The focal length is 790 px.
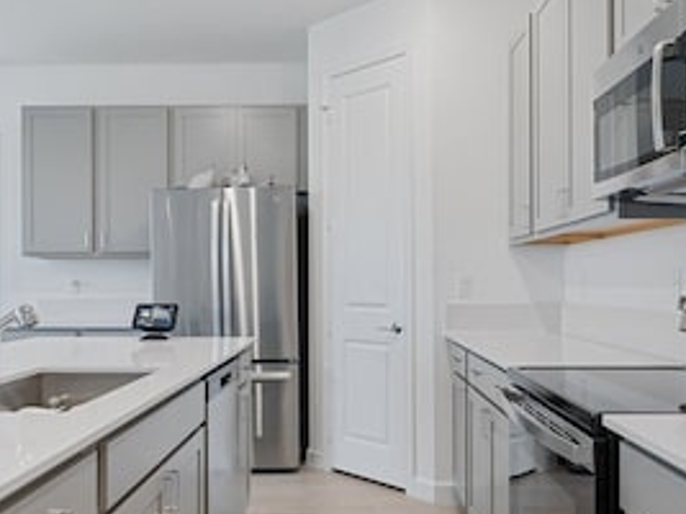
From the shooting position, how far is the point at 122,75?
5.88 metres

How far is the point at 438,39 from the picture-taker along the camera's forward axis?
14.0ft

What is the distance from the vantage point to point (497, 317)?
418 centimetres

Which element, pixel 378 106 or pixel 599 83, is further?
pixel 378 106

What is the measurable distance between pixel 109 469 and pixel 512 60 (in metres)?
3.10

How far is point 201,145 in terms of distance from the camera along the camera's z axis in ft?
17.9

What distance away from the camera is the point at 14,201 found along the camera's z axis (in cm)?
583

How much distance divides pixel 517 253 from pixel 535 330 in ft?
1.39

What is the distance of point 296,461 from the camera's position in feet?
15.5

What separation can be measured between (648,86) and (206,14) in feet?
11.1

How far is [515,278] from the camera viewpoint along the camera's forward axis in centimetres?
422

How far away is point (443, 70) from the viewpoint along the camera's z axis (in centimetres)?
427

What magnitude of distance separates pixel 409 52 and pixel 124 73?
2517 mm

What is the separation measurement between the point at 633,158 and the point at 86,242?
14.2ft

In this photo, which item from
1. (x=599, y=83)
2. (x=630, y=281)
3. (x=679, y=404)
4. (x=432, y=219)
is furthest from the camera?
(x=432, y=219)

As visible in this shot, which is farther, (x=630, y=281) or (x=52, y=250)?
(x=52, y=250)

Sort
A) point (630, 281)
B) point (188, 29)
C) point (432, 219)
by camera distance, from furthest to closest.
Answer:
point (188, 29)
point (432, 219)
point (630, 281)

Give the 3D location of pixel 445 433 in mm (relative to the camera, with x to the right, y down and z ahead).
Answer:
(544, 935, 4144)

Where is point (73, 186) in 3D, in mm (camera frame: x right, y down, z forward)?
(-1893, -492, 5535)

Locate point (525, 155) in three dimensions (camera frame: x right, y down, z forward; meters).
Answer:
(0.85, -0.47, 3.69)

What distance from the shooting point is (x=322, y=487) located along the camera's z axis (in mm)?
4383

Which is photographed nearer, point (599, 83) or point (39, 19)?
point (599, 83)

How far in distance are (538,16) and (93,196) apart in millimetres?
3429
